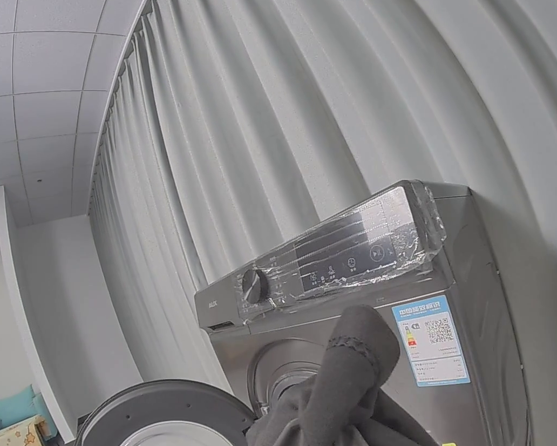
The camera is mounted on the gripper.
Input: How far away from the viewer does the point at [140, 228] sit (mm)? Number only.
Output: 2142
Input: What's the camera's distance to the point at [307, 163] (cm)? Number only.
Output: 97.5
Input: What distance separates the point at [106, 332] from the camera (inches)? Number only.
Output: 138.4
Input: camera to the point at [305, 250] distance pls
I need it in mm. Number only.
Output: 390
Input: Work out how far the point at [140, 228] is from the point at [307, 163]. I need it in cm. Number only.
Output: 168.5
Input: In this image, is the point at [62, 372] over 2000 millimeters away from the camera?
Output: yes
